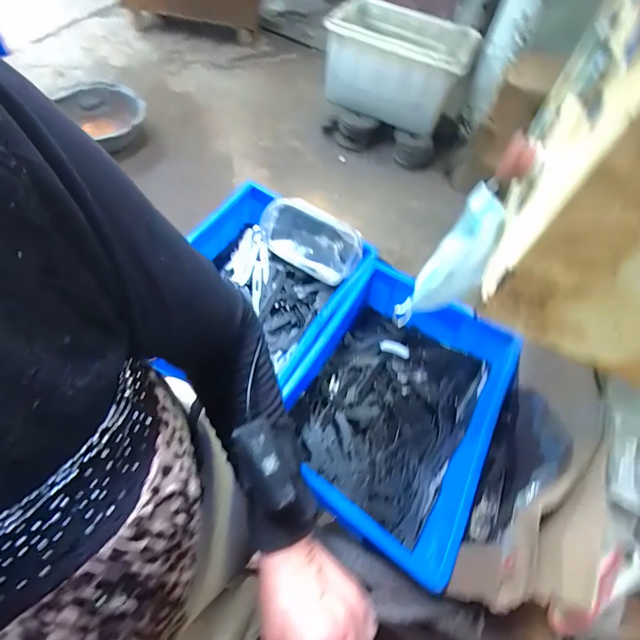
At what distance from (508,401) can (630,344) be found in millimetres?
382

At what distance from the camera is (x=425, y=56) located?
1.725 metres

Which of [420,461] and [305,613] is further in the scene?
[420,461]

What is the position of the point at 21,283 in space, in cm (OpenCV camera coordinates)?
(-12.6, -1.5, 16.1)

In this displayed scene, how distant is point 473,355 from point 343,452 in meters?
0.304

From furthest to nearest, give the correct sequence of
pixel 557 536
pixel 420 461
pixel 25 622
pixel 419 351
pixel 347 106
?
1. pixel 347 106
2. pixel 419 351
3. pixel 420 461
4. pixel 557 536
5. pixel 25 622

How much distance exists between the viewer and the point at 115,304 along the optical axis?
20.1cm

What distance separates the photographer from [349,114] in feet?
6.587

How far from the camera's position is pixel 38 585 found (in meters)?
0.174

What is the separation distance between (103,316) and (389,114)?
207.6 centimetres

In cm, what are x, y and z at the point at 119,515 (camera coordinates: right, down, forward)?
(-10.4, 10.1, 19.8)

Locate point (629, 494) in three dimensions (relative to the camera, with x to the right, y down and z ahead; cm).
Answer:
(28.2, 15.8, 34.9)

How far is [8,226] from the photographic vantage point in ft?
0.502

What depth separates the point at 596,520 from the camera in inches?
13.27

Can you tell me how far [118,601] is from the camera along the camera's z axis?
0.622 feet

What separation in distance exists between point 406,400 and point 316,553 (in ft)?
1.144

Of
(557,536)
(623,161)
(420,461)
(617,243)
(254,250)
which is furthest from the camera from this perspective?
(254,250)

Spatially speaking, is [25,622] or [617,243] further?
[617,243]

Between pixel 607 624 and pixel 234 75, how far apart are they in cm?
263.6

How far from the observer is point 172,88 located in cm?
235.9

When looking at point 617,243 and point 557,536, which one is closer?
point 617,243

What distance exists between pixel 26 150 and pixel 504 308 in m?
0.322

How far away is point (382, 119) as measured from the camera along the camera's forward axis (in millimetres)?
1973
